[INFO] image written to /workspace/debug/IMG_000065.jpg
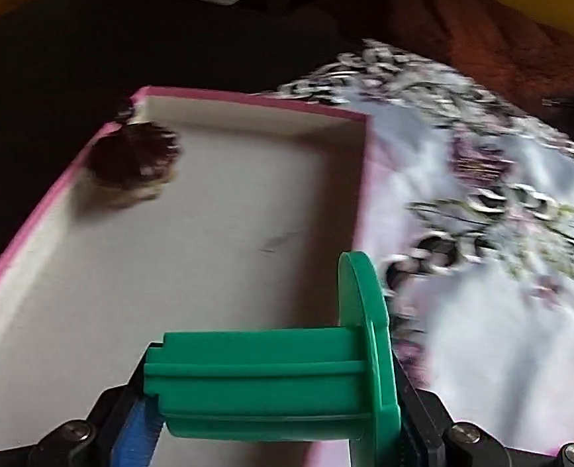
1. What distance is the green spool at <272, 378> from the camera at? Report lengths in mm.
90 millimeters
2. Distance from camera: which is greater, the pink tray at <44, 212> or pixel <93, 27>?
Pixel <93, 27>
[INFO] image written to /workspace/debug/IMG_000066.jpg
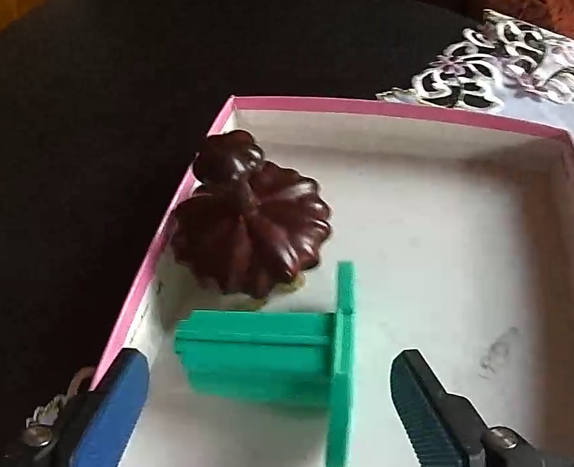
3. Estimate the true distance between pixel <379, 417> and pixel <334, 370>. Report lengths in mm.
41 millimeters
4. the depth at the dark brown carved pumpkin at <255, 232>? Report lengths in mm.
146 millimeters
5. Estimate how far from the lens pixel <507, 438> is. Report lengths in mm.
70 millimeters
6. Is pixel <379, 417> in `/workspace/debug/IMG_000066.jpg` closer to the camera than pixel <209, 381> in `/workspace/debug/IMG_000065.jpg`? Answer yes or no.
No
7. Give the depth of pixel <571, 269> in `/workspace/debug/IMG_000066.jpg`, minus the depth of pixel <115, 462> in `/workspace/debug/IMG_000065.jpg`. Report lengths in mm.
85 millimeters
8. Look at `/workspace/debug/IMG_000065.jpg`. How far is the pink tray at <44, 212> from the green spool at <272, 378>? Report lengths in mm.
200 millimeters
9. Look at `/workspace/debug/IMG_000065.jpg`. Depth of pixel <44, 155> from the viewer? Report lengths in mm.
294 millimeters
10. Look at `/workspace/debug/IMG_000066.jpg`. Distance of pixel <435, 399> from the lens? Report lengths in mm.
89 millimeters
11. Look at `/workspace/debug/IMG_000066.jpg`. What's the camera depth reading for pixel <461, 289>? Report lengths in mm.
160 millimeters
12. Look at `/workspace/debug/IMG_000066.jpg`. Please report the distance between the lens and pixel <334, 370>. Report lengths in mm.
111 millimeters
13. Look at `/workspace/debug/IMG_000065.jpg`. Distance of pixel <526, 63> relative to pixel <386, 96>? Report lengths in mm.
370 millimeters
